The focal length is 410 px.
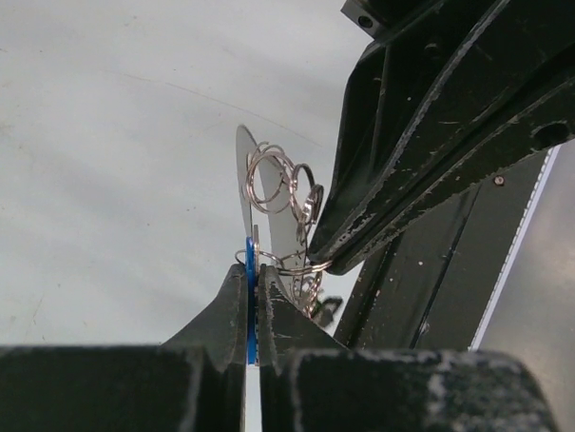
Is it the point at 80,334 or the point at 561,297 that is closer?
the point at 80,334

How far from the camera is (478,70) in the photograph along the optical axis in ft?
0.350

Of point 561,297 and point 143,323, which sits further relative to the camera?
point 561,297

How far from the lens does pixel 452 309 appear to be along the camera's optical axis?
466mm

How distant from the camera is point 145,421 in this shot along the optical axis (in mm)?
30

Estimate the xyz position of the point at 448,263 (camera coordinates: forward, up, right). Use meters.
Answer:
(0.470, -0.053, 0.179)

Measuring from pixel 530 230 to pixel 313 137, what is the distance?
269 mm

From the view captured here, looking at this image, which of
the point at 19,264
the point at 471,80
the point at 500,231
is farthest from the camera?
the point at 500,231

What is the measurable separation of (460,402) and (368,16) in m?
0.153

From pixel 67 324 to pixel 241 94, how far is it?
1.047 ft

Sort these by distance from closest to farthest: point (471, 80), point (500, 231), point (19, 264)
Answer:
point (471, 80)
point (19, 264)
point (500, 231)

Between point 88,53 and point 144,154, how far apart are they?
131mm

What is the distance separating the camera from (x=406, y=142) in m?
0.121

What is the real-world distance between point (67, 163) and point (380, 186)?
41.4cm

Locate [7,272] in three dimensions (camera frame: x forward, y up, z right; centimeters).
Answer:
(42.4, -6.2, -30.7)

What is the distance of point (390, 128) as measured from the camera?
0.142m

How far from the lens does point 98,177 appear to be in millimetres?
439

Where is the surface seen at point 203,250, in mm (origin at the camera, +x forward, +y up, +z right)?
(447, -38, -93)

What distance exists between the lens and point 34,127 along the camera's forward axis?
0.435 meters

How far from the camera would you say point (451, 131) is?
0.118 metres

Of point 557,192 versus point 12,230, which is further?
point 557,192

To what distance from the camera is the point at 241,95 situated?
1.509 ft

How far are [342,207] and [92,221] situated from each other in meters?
0.373
